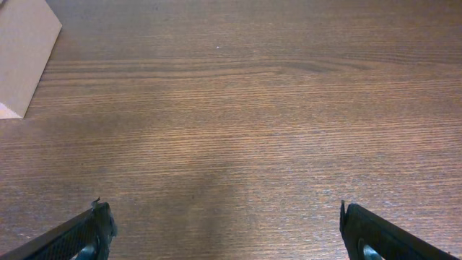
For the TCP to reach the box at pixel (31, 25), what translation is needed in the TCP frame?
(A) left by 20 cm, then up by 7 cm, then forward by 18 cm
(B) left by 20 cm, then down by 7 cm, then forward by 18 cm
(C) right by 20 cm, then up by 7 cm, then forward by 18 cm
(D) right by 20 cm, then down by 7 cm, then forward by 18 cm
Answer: A
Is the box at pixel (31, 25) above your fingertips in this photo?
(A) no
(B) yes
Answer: B
